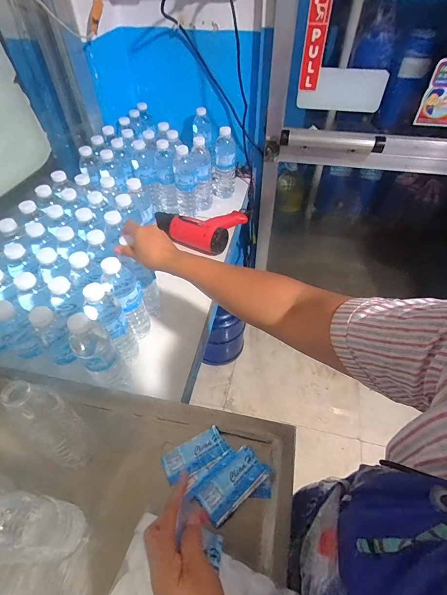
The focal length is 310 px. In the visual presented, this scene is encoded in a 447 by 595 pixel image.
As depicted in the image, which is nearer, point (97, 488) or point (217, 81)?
point (97, 488)

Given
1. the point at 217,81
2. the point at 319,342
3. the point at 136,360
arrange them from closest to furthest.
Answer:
the point at 319,342 → the point at 136,360 → the point at 217,81

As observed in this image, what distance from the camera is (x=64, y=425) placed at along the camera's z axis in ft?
1.40

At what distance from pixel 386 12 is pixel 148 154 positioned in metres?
1.21

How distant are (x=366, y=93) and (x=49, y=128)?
0.92 metres

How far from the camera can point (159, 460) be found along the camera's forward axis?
492 millimetres

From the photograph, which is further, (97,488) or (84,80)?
(84,80)

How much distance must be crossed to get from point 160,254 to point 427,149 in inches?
34.18

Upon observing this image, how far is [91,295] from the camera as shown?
49.5cm

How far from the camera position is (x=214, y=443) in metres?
0.50

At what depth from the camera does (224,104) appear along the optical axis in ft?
3.10

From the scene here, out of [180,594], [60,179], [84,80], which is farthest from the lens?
[84,80]

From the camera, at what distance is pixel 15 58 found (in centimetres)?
80.3

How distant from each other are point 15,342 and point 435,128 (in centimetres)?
113.0

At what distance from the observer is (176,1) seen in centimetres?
79.0

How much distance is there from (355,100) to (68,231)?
903 mm

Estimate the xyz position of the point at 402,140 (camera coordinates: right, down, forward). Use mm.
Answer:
(506, -443, 878)

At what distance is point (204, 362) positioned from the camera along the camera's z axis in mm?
1473

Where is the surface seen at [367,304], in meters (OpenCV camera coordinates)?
(0.147, 0.007, 0.319)

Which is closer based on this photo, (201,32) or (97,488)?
(97,488)

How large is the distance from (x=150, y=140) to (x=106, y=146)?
0.13 m

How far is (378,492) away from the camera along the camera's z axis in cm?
26.6

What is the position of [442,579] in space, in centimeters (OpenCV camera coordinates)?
(13.1, 17.0, 18.7)
